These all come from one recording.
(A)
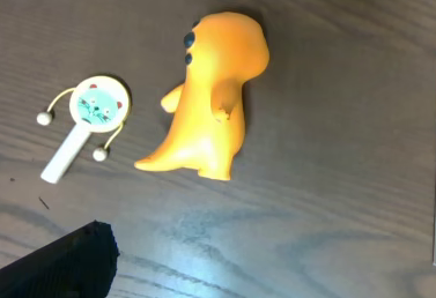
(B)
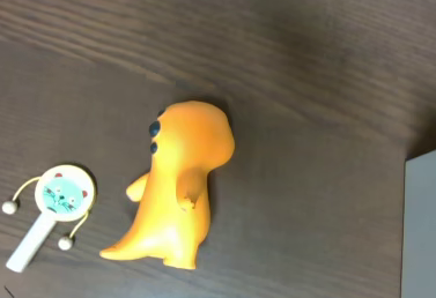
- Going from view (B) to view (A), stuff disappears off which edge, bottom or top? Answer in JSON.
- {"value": "top"}
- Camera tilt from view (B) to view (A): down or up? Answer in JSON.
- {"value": "down"}
